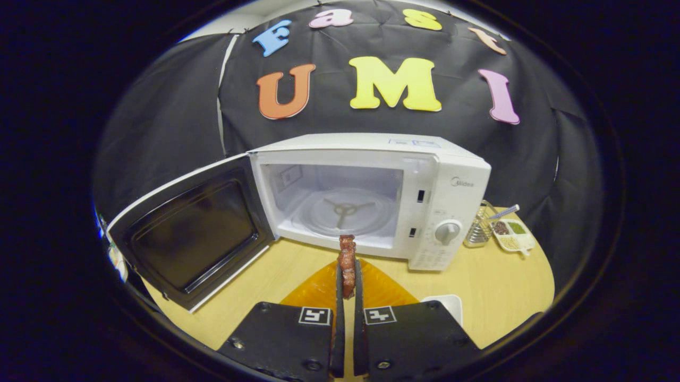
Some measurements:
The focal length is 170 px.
Query: distance from the white microwave @ (451,180) to the spot at pixel (431,294)? No need to be exact. Answer in a sentence.
Result: I get 24cm.
Query: What depth would a depth sensor at the camera report for the white microwave @ (451,180)? No need to be exact. Tell me briefly.
Result: Estimated at 19cm.
Query: Can you tell if the spot at pixel (236,233) is more than 10cm away from the camera?
Result: Yep
Query: What distance separates the spot at pixel (224,217) from the camera? No need to be exact. Tell me briefly.
Result: Somewhere near 27cm.
Query: Is the spot at pixel (236,242) less than 63cm from the camera?
Result: Yep
Query: What is the distance between the spot at pixel (313,205) and the spot at pixel (316,147), measured point to point? No need to be exact. Tell me briefly.
Result: Somewhere around 28cm.
Query: Between the spot at pixel (224,217) and the spot at pixel (236,233), how far is it? No need to be exact. Answer in a sentence.
Result: I get 6cm.
